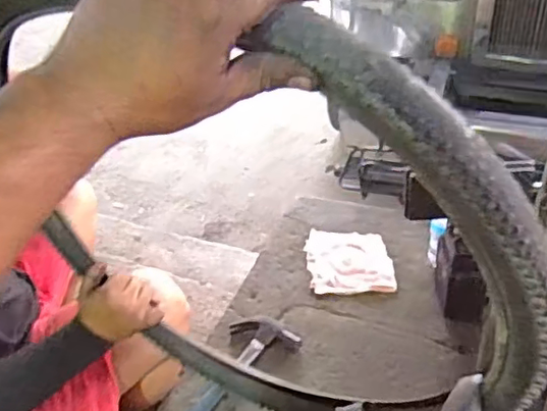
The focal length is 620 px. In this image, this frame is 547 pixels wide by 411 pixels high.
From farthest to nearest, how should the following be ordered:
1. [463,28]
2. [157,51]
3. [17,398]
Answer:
[463,28]
[17,398]
[157,51]

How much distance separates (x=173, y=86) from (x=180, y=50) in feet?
0.064

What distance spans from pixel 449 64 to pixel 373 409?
2067 millimetres

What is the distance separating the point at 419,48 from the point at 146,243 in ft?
4.463

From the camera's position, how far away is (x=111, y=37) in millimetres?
325

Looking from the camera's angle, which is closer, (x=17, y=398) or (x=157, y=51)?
(x=157, y=51)

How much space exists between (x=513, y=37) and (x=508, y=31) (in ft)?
0.105

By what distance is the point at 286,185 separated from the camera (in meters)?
2.893

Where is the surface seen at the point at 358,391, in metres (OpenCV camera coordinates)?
(0.146, 0.322, 1.091)

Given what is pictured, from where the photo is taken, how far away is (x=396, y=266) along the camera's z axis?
1.325 m

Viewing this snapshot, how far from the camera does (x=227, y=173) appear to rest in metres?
2.896

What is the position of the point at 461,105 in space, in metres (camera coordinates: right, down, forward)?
(0.796, -0.423, 2.624)

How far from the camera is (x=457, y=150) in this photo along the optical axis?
36.4 centimetres

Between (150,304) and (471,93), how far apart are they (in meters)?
2.066

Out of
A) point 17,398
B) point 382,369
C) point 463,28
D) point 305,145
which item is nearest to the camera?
point 17,398

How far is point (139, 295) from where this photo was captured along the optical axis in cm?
83.8

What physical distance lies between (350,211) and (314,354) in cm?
40.8

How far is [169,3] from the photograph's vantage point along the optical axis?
0.318 meters

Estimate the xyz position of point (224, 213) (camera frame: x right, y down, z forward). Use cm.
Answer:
(-22.1, 3.6, 278.5)

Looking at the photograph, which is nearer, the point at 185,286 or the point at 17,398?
the point at 17,398

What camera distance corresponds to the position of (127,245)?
7.778 ft

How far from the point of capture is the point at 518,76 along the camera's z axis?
245.9cm
